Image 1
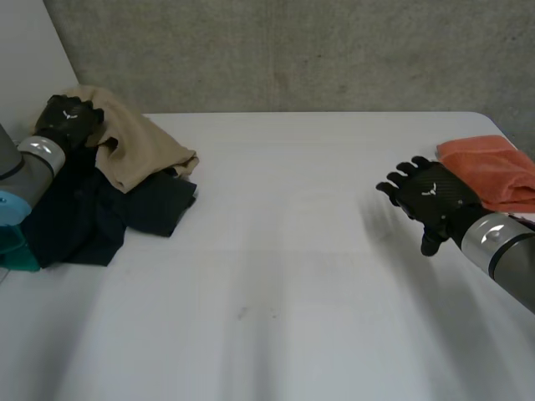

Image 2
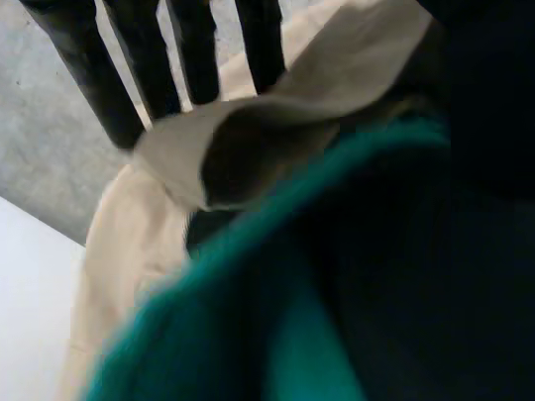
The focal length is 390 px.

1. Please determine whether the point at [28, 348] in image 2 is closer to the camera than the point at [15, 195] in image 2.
Yes.
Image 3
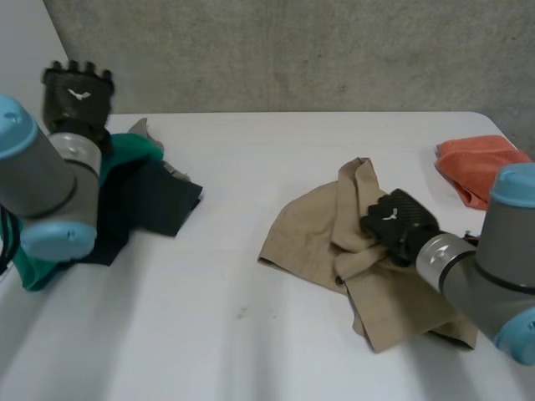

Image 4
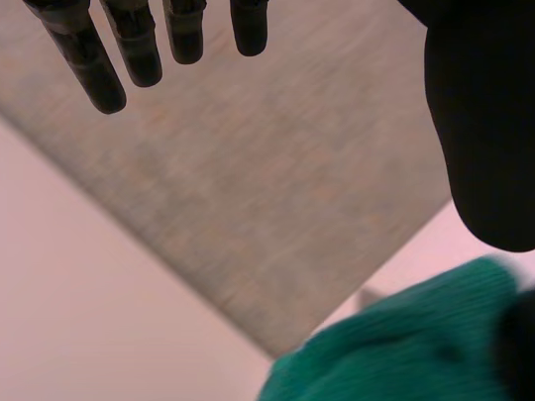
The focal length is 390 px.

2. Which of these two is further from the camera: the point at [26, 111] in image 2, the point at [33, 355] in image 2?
point at [26, 111] in image 2
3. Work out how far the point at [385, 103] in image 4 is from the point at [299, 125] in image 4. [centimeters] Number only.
13.1
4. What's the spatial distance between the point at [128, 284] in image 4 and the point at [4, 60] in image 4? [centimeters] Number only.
39.2
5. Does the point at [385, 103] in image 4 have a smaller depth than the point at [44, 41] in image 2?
No.
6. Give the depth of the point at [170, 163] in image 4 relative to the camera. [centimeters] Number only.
60.1
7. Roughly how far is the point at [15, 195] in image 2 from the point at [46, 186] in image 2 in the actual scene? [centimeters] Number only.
3.5
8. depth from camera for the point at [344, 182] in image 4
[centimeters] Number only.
59.4
